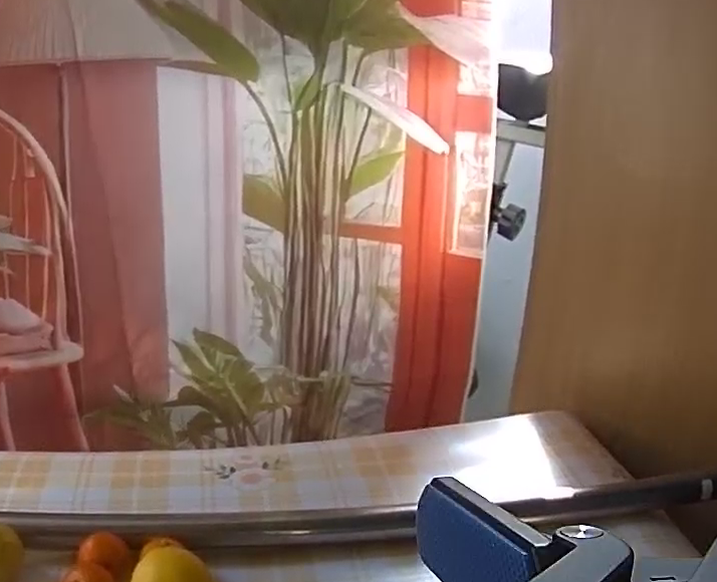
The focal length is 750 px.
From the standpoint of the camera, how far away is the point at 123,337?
35.56 inches

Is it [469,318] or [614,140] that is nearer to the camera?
[614,140]

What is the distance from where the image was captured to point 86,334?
892 mm

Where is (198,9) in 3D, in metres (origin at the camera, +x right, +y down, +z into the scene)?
(-0.163, -0.307, 0.765)

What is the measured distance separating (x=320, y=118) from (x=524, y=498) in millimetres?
472

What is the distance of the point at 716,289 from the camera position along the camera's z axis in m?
0.642

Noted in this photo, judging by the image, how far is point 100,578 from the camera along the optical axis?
1.442ft

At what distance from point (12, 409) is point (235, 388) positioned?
29.8 cm

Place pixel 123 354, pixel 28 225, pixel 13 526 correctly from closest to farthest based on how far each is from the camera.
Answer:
1. pixel 13 526
2. pixel 28 225
3. pixel 123 354

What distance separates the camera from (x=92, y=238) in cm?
84.6

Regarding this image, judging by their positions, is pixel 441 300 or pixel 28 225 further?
pixel 441 300

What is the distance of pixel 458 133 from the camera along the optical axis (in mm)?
854

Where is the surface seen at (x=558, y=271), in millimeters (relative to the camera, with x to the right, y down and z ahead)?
(205, -20, 747)

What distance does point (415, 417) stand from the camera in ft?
3.159

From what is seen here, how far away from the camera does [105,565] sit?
1.517 feet

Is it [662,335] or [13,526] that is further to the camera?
[662,335]

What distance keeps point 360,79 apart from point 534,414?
1.320ft

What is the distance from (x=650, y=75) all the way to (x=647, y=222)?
0.134 metres

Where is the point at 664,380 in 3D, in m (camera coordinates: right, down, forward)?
(0.306, 0.084, 0.697)

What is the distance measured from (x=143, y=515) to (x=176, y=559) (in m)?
0.087

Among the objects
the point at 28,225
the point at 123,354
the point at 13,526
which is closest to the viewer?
the point at 13,526

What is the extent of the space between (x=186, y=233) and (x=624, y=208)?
48.8cm

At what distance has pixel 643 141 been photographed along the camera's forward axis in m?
0.655
